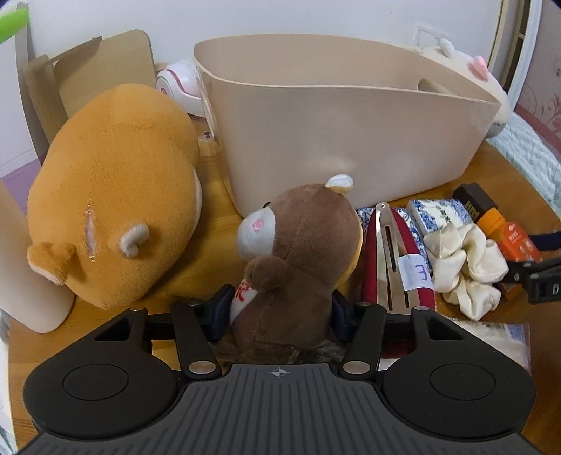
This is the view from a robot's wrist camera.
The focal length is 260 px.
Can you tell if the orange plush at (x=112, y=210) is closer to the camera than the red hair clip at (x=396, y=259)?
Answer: Yes.
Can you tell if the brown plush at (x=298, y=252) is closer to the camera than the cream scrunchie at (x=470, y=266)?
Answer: Yes.
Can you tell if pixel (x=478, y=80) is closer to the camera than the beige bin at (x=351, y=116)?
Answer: No.
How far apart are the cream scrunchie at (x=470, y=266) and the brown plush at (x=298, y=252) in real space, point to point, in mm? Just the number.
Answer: 129
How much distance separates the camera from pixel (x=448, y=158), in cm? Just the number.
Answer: 19.8
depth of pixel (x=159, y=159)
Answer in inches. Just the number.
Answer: 5.0
